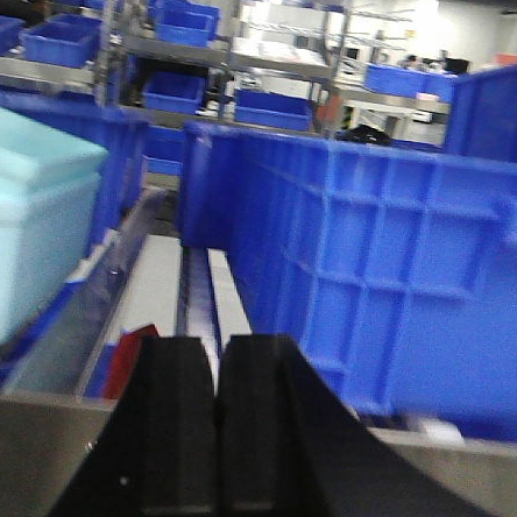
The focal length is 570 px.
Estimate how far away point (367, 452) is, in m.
0.076
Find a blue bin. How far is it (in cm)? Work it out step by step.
Pixel: (398, 273)
Endpoints: (368, 412), (402, 151)
Span in pixels = sqrt((402 - 368)**2 + (412 - 151)**2) = 263 px
True span ~ 16.1 cm
Depth = focal length * true span / span in pixels = 570 * 16.1 / 263 = 34.9 cm
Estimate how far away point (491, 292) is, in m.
0.340
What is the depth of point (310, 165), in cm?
35.7
